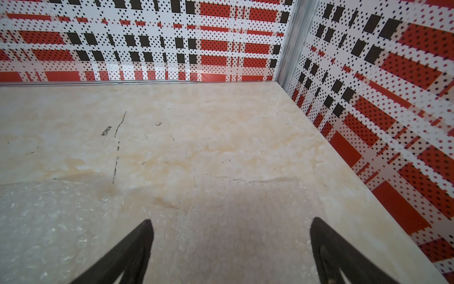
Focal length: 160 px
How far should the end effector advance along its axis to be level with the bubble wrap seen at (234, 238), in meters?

approx. 0.047 m

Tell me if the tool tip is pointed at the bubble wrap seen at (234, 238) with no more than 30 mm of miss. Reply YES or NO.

NO

